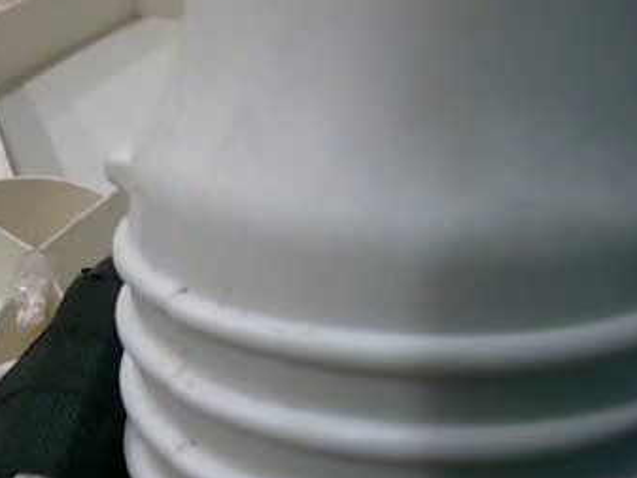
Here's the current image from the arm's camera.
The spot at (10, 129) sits 311 mm from the camera.
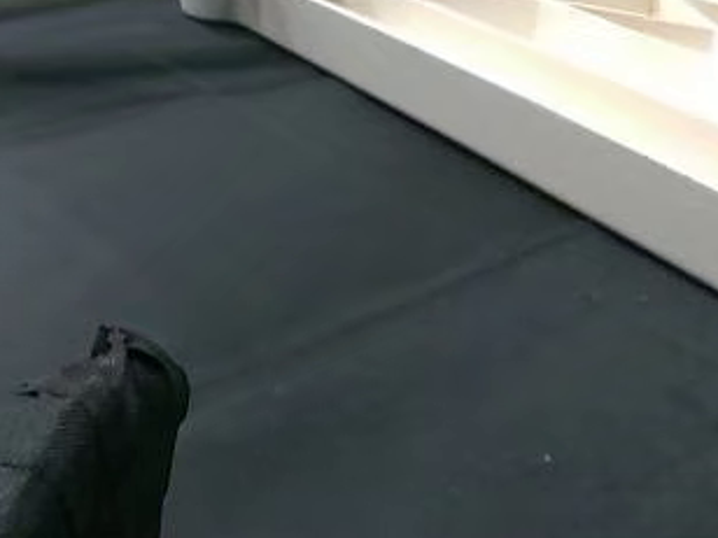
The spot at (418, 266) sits 321 mm from the camera.
